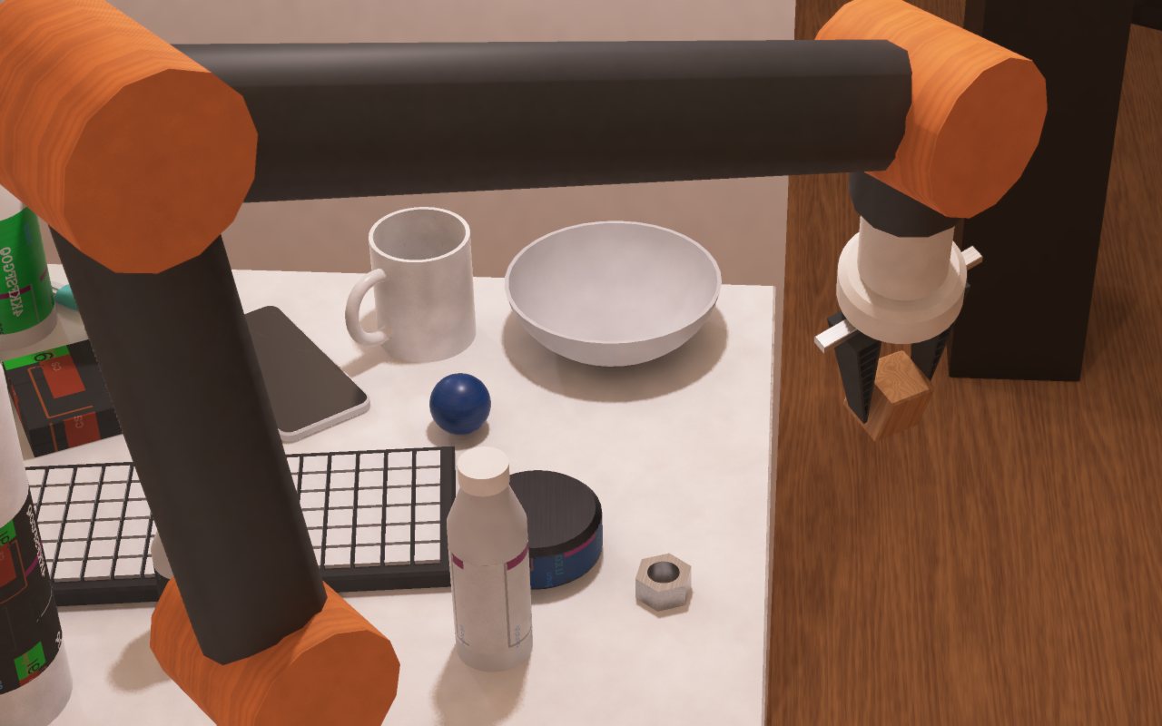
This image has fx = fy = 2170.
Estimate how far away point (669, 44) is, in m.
1.008
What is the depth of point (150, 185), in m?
0.840
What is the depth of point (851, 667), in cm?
246.7
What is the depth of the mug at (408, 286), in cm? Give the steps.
Real size: about 11.1 cm
Opposite edges: (403, 209), (413, 361)
Size in the image = sqrt((413 - 403)^2 + (361 - 209)^2) = 152 px
Distance = focal length * real size / size in the image = 2170 * 11.1 / 152 = 158.5 cm
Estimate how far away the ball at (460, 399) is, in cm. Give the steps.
Real size: about 4.2 cm
Opposite edges: (460, 373), (460, 434)
Size in the image = 434 - 373 = 61 px
Distance = focal length * real size / size in the image = 2170 * 4.2 / 61 = 149.4 cm
